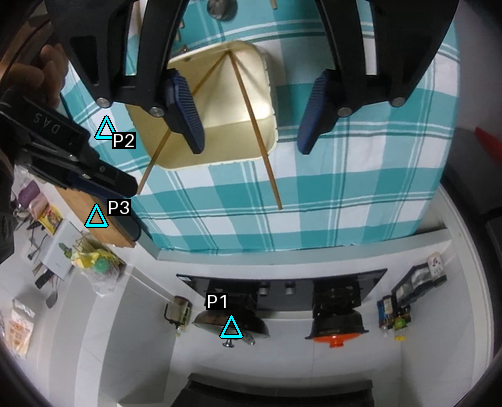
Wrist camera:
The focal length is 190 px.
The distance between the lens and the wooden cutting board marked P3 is 42.8cm.
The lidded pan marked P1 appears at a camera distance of 55.3cm.
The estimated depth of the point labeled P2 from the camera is 31.8cm.
